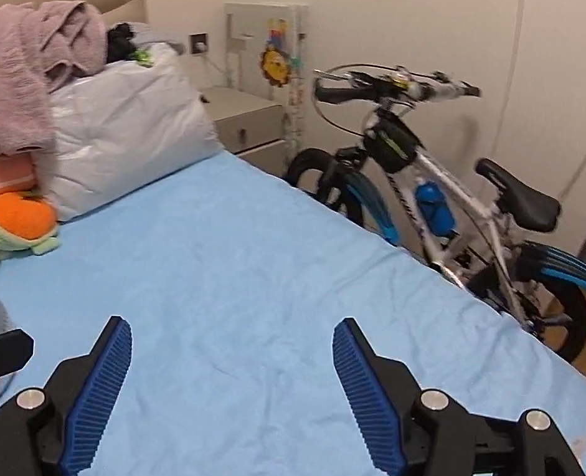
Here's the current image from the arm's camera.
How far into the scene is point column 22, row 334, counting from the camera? 4.3 inches
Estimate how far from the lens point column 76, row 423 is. 2.7 inches
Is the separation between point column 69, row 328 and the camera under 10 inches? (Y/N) N
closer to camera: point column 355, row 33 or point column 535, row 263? point column 535, row 263
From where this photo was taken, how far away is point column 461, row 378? 19.8 inches
